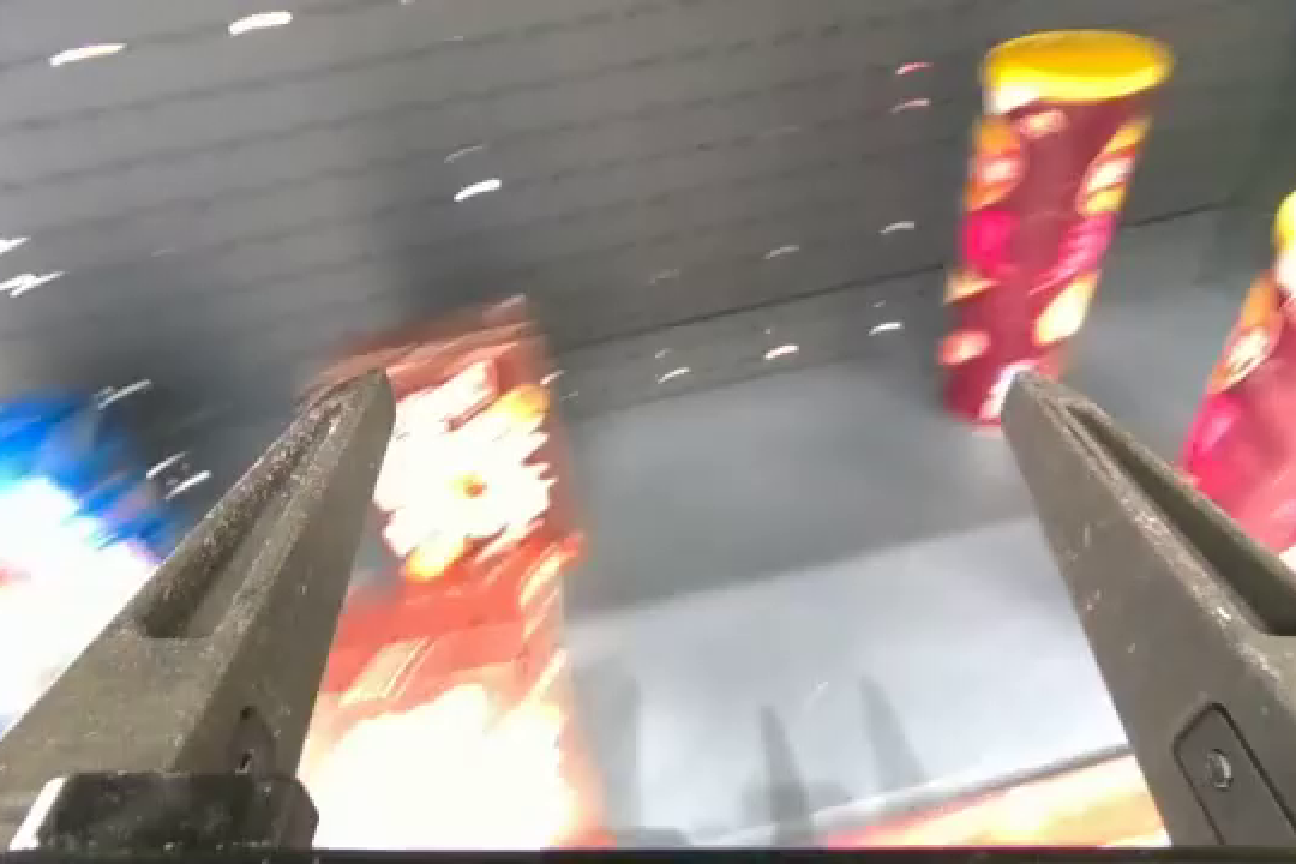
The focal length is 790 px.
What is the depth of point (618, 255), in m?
0.435
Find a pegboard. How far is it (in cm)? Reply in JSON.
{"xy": [200, 183], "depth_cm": 36.7}
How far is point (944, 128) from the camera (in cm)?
43.4
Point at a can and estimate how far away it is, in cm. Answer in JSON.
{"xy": [1071, 80], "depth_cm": 33.4}
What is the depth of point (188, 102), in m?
0.346
